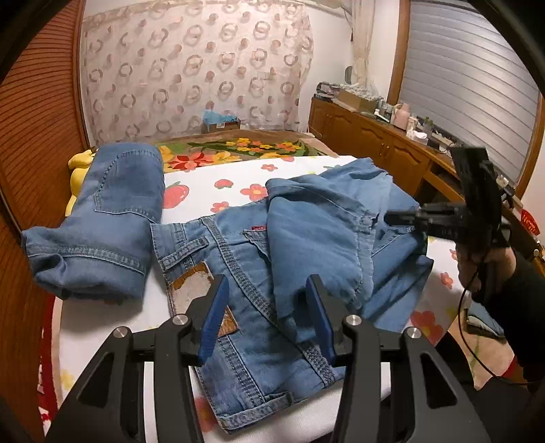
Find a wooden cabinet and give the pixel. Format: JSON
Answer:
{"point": [375, 143]}
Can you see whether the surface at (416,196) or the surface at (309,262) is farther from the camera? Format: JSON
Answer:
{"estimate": "surface at (416,196)"}
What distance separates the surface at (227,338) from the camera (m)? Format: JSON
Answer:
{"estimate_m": 0.151}
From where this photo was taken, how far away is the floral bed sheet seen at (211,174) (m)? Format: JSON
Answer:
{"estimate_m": 0.390}
